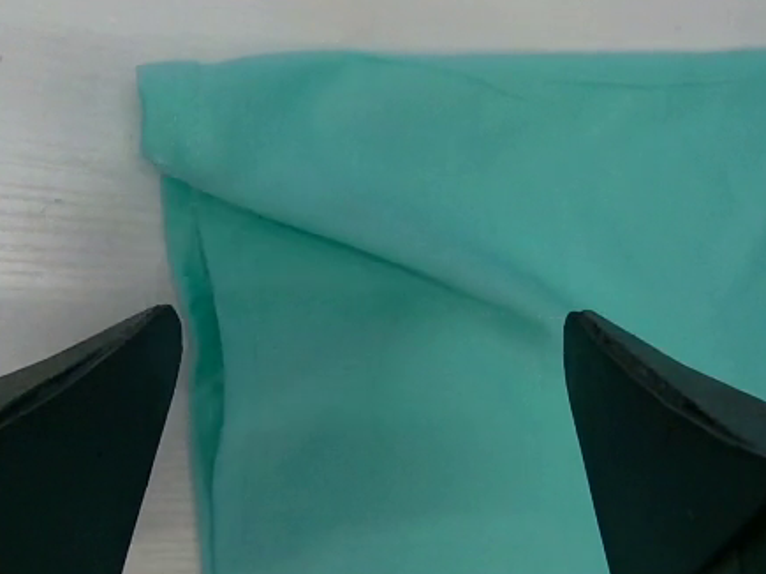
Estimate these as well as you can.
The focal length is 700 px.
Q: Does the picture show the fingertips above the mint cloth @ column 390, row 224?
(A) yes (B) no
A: B
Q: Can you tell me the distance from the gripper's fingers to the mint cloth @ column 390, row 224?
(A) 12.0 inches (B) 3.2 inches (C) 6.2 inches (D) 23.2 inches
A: B
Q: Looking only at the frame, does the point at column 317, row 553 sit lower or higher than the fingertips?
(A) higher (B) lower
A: B
